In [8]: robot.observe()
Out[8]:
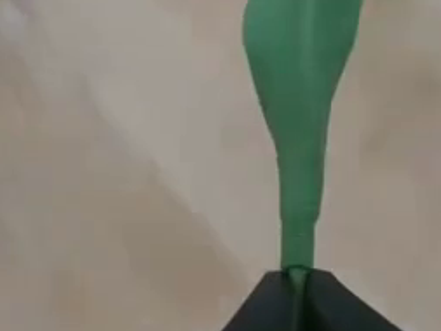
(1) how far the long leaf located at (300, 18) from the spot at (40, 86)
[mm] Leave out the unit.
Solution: 358
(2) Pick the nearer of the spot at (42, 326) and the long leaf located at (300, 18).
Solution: long leaf located at (300, 18)
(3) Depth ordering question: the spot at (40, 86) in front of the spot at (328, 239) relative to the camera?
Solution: nope
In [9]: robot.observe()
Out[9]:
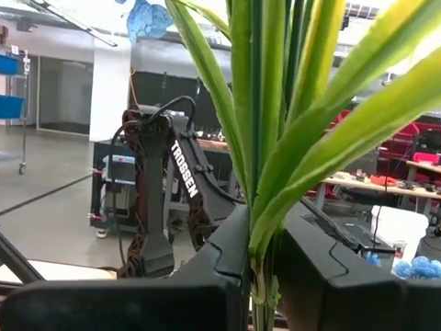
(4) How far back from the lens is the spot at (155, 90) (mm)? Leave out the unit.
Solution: 4747
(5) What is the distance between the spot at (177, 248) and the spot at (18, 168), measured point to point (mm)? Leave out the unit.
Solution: 2926
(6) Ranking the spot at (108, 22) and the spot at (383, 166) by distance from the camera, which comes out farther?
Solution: spot at (108, 22)
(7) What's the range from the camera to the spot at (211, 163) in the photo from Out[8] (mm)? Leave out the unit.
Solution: 361
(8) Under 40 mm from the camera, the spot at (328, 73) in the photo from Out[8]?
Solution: nope
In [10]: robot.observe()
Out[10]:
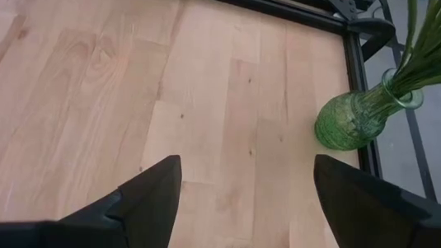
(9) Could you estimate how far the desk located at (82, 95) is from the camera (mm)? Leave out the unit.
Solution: 325
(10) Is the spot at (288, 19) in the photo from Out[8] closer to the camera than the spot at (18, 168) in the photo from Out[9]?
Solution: yep
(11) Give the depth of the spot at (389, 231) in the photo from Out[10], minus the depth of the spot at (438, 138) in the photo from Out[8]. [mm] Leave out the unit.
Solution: -278
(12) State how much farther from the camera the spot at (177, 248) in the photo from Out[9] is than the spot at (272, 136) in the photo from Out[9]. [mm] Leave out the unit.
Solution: 2720
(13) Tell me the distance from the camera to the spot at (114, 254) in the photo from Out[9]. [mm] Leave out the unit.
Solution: 2437
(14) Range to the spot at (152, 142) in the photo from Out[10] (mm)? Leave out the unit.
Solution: 323
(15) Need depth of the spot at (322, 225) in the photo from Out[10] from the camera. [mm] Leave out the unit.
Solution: 333
